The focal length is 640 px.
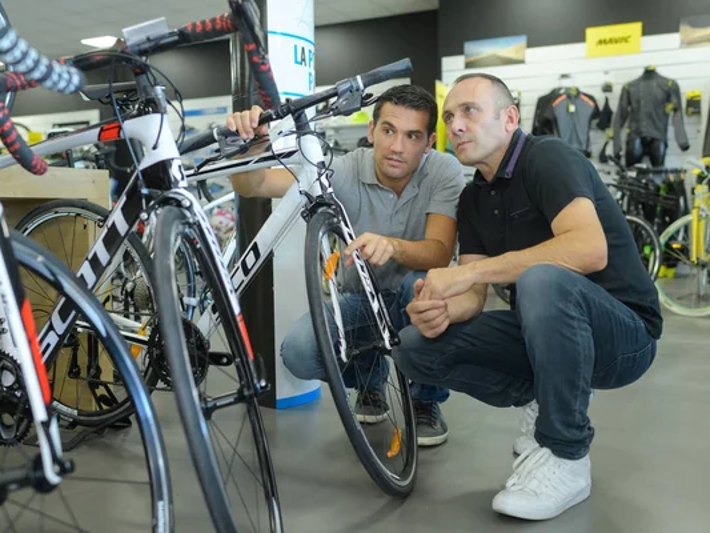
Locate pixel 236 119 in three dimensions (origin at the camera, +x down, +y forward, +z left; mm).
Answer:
(-366, 1593, 295)

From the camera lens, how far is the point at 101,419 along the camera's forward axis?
1.90m

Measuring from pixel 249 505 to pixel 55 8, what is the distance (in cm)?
831

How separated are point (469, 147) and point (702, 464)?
1.12 m

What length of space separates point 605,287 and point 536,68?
6026 millimetres

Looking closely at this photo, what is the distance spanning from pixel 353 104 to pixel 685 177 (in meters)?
5.89

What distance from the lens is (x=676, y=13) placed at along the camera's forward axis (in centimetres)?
658

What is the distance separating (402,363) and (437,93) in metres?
4.82

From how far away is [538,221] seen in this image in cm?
169

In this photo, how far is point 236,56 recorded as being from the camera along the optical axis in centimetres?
241

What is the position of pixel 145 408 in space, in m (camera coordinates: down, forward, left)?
(0.24, 1.06, 0.35)

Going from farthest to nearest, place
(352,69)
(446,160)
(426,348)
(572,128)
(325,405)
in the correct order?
(352,69) → (572,128) → (325,405) → (446,160) → (426,348)

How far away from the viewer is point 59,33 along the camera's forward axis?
30.3 feet

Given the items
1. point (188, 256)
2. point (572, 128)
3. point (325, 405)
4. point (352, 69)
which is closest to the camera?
point (188, 256)

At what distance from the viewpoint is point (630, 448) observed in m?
1.98

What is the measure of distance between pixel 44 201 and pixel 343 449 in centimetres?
133

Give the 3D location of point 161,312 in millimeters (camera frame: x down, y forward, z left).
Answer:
(73, 1021, 309)

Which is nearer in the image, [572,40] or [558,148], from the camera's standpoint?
[558,148]

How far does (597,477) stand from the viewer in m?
1.77

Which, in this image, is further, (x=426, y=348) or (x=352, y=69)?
(x=352, y=69)

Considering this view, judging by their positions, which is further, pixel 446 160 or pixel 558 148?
pixel 446 160

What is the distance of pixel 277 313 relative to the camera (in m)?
2.40

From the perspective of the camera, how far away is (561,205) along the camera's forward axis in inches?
61.7
